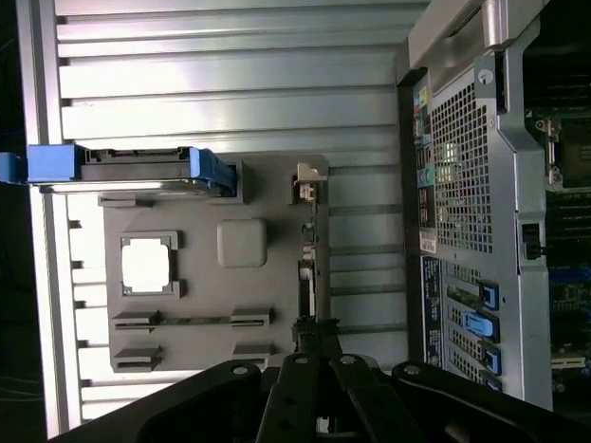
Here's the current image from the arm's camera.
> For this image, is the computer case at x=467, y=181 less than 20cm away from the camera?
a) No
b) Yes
a)
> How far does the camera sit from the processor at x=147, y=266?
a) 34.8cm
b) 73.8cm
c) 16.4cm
a)
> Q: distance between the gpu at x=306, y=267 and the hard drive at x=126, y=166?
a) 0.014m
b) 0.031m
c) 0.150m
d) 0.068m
c)
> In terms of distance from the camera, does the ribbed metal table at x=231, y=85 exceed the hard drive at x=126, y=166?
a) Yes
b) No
a)
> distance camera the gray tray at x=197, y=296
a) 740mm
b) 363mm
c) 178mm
b)
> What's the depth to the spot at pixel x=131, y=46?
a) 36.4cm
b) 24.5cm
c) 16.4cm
a)
